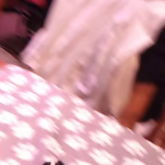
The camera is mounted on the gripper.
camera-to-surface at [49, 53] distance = 77.2 cm
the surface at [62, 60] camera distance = 76.1 cm
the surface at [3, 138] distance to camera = 41.7 cm
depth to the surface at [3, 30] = 309.9 cm
